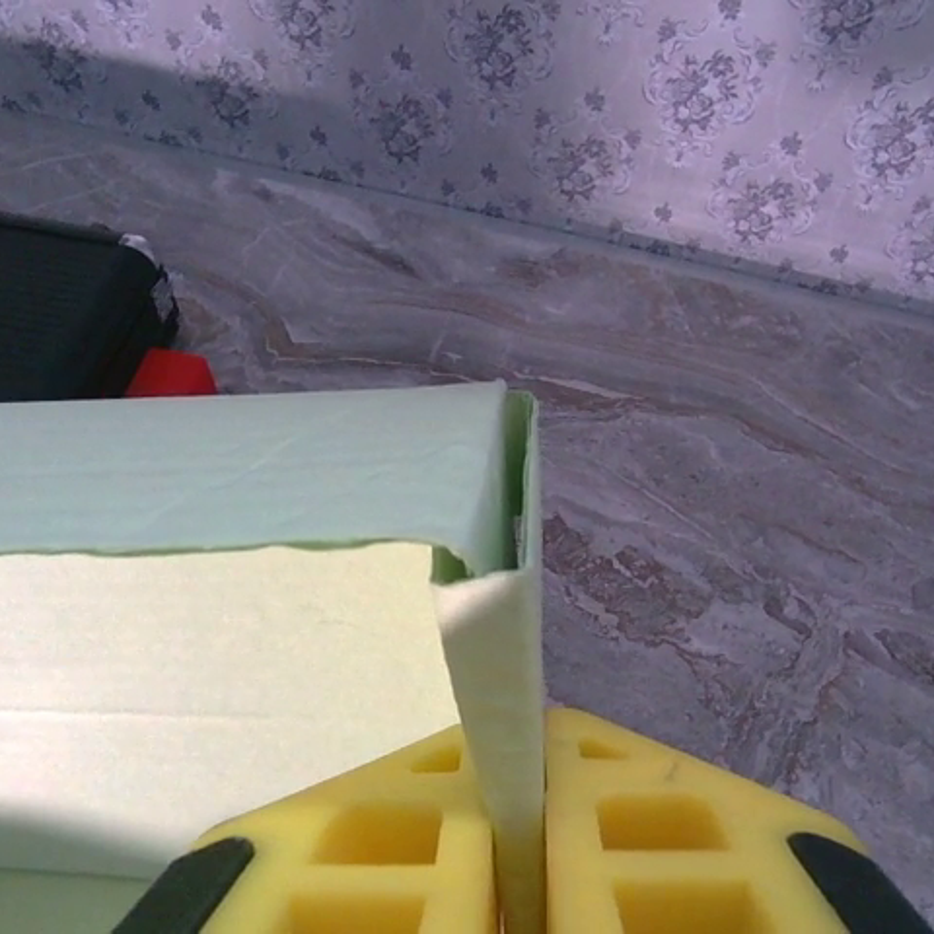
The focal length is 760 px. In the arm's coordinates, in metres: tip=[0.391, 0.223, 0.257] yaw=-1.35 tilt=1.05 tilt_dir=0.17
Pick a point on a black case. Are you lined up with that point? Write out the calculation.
Black case: pixel (10, 310)
Spot straight below the gripper: (521, 755)
Gap right in the picture ≈ -0.211 m
Gap up in the picture ≈ 0.229 m
Picture right, in the arm's axes = (cos(yaw), sin(yaw)) = (cos(-1.35), sin(-1.35)) = (0.219, -0.976)
Picture up, in the arm's axes = (-sin(yaw), cos(yaw)) = (0.976, 0.219)
Move = gap right * picture right + gap up * picture up = -0.211 * (0.219, -0.976) + 0.229 * (0.976, 0.219) = (0.177, 0.256) m
Target = tip + move = (0.391, 0.223) + (0.177, 0.256) = (0.568, 0.479) m
Distance to move = sqrt(0.177^2 + 0.256^2) = 0.311 m
Lined up (within 0.02 m)? 0.311 >= 0.02, so no
